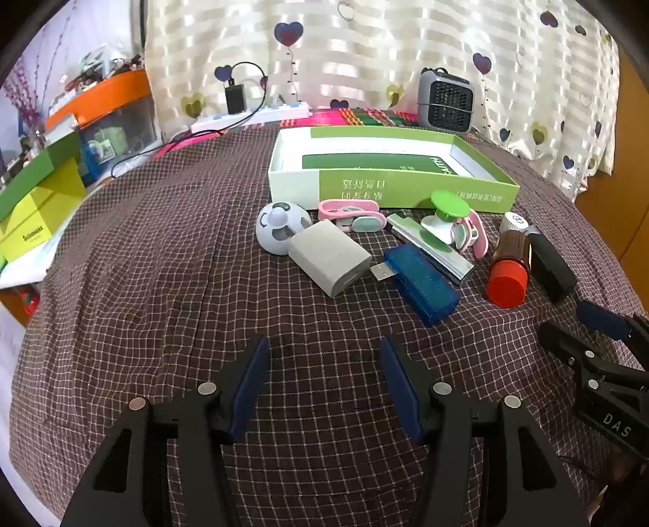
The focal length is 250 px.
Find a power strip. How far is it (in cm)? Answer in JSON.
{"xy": [296, 110], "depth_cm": 42.2}
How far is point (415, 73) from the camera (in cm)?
41.4
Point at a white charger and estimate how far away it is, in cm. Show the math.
Pixel: (325, 253)
Edges: (304, 230), (354, 280)
Apparent size = sqrt((354 - 304)^2 + (280 - 230)^2) = 71 px
True size ≈ 4.2 cm
Distance = focal length * true size / apparent size = 250 * 4.2 / 71 = 14.8 cm
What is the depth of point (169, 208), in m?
0.219
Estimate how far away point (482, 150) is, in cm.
35.8
